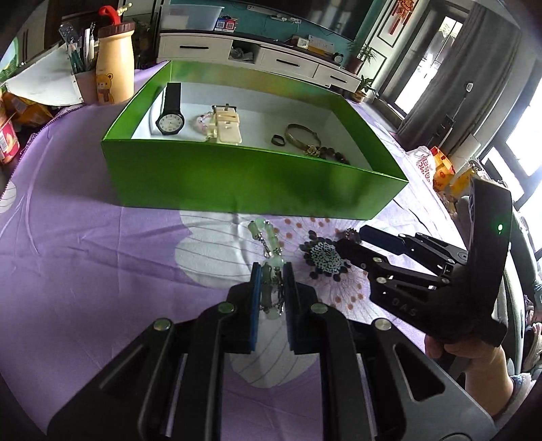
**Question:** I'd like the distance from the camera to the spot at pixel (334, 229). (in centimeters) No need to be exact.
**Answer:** Approx. 21 centimeters.

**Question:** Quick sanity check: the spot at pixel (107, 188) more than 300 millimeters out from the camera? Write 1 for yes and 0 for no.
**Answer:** 0

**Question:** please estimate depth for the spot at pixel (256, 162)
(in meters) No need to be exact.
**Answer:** Approx. 0.14 meters.

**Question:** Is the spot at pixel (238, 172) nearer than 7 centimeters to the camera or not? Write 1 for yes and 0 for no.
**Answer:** 0

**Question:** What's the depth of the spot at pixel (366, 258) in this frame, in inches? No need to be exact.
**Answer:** Approx. 6 inches.

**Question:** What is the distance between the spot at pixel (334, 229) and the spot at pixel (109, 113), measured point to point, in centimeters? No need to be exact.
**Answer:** Approx. 35 centimeters.

